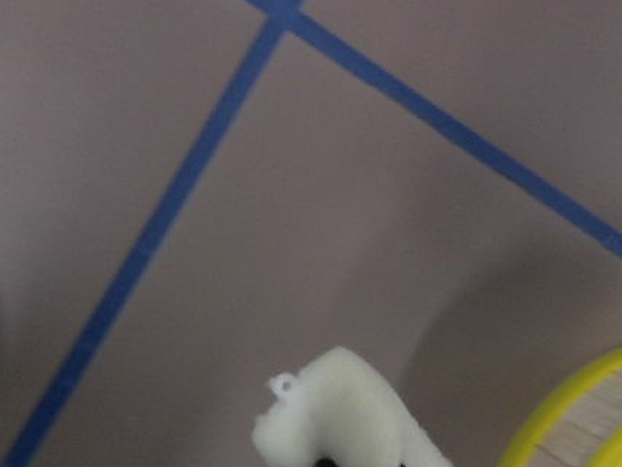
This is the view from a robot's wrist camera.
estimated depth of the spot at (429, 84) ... 311 millimetres.
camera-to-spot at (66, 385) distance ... 285 millimetres.
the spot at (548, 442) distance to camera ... 314 millimetres.
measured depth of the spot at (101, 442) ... 290 millimetres.
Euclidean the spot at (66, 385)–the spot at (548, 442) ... 220 millimetres.
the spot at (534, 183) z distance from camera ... 327 millimetres.
